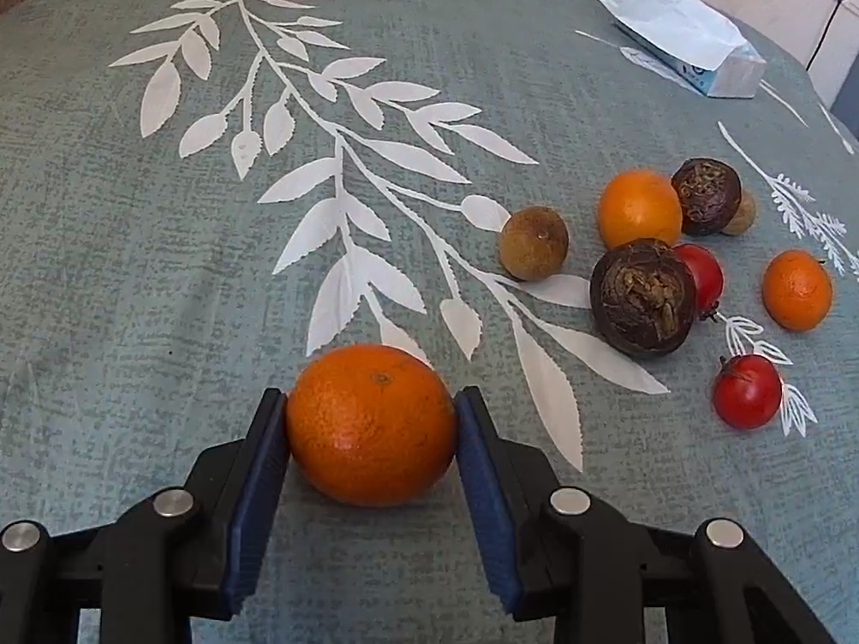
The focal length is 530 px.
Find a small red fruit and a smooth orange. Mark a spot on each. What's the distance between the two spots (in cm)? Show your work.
Small red fruit: pixel (745, 396), depth ≈ 14.7 cm
Smooth orange: pixel (369, 414), depth ≈ 10.4 cm
Difference across the image ≈ 13.2 cm
Depth difference = 14.7 - 10.4 = 4.3 cm
Distance = sqrt(difference across the image^2 + depth difference^2) = sqrt(13.2^2 + 4.3^2) = 13.9 cm
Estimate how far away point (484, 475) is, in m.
0.090
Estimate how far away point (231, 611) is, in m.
0.063
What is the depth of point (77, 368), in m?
0.132
